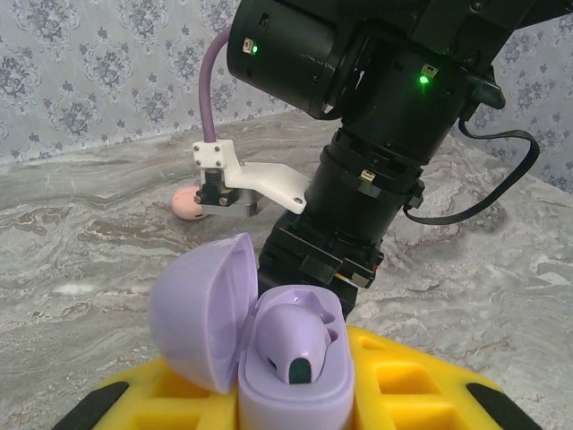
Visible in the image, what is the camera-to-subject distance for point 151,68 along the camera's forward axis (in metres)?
0.522

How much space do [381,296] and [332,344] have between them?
30.7cm

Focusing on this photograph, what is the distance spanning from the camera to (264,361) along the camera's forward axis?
0.059m

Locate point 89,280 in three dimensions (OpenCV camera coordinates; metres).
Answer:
(-0.184, 0.062, 0.329)

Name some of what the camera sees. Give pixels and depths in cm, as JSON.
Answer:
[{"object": "open lavender charging case", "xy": [295, 399], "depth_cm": 5.1}]

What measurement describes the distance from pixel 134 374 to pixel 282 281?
0.490ft

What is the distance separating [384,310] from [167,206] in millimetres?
274

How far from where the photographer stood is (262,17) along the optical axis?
169 mm

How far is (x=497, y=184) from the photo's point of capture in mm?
555

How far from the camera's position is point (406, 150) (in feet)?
0.607

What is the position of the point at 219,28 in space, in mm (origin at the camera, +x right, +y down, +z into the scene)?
(-102, -294, 549)

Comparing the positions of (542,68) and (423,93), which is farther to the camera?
(542,68)

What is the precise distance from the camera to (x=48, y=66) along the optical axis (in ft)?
1.466

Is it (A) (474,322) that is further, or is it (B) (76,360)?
(A) (474,322)

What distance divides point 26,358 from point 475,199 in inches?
21.86

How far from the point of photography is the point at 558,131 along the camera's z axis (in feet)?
1.921

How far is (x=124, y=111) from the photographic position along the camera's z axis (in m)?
0.532

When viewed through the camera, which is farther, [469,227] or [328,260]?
[469,227]
